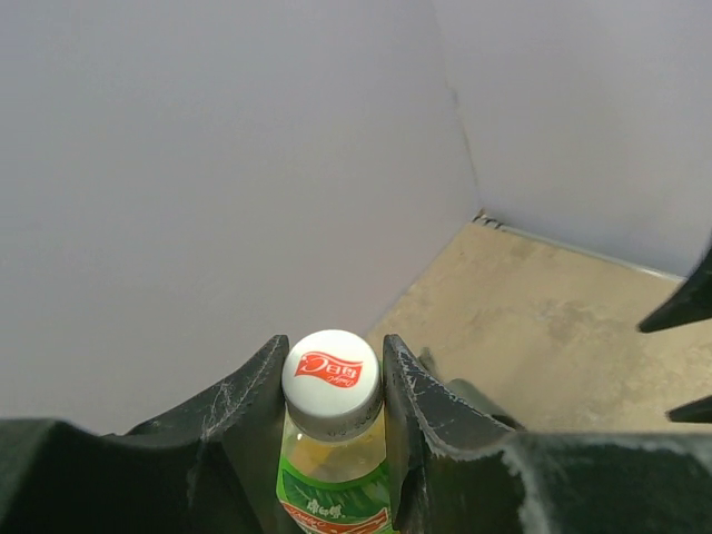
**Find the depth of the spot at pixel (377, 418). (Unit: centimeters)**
roughly 12.7 centimeters

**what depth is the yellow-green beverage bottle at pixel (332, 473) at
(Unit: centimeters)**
roughly 12.2 centimeters

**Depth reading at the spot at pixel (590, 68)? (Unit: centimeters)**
roughly 59.2 centimeters

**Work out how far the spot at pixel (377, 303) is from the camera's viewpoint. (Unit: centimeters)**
roughly 85.0 centimeters

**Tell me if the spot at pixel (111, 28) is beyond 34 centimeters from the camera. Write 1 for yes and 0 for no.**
1

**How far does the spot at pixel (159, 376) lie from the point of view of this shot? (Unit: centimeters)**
roughly 59.9 centimeters

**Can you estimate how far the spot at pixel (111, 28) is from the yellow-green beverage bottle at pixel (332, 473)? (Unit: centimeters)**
roughly 51.5 centimeters

